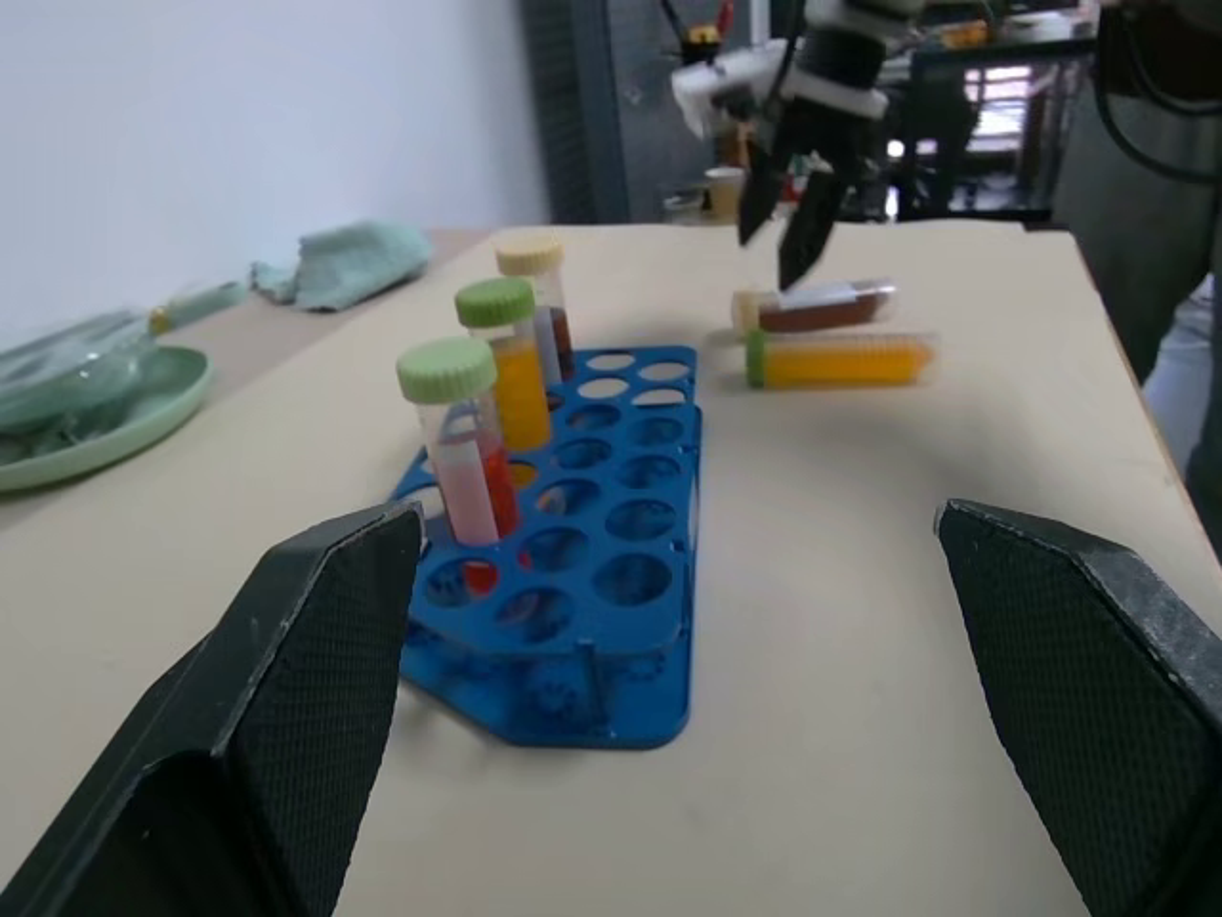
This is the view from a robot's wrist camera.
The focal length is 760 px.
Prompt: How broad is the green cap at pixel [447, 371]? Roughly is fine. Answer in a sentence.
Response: To fit around the green cap at pixel [447, 371], the fingers should spread 3 centimeters.

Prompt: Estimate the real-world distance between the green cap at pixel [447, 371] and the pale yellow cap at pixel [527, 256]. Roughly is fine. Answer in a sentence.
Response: Taking depth into account, the green cap at pixel [447, 371] and the pale yellow cap at pixel [527, 256] are 14 centimeters apart.

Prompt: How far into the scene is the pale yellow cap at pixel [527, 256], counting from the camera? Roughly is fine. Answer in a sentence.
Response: From where the picture was taken, the pale yellow cap at pixel [527, 256] is about 38 centimeters away.

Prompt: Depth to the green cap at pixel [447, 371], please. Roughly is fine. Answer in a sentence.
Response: The distance from the camera to the green cap at pixel [447, 371] is 25 centimeters.

